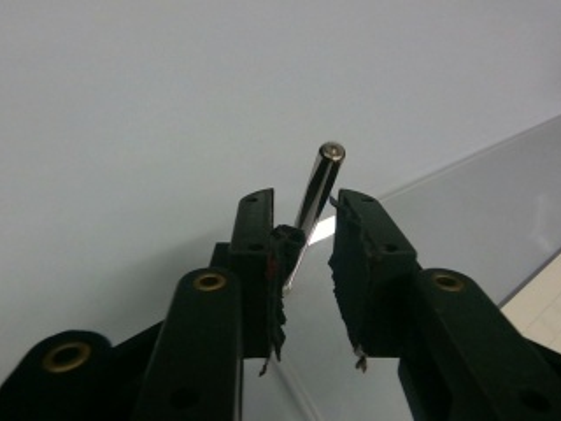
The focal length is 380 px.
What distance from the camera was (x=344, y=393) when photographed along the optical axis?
0.122 m

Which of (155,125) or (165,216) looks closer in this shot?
(165,216)

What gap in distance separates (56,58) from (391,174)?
17.9 centimetres

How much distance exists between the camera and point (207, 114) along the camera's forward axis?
186 mm

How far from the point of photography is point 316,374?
0.124m

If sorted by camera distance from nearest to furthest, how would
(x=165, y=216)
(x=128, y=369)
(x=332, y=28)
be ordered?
(x=128, y=369) < (x=165, y=216) < (x=332, y=28)

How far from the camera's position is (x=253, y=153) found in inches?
6.94

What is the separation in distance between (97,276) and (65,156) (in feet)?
0.193

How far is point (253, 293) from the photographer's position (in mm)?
73

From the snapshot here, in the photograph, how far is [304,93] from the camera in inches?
8.23

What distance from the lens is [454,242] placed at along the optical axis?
16.6cm

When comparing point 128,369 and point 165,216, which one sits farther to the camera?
point 165,216

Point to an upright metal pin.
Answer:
(319, 179)

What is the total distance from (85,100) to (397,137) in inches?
6.15

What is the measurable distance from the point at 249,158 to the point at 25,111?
103 millimetres

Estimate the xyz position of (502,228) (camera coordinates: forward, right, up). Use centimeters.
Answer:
(17.6, 10.2, -0.8)

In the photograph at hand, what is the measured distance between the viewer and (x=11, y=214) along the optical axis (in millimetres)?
137

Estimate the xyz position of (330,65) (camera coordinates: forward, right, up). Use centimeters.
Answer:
(22.9, 3.0, 8.7)
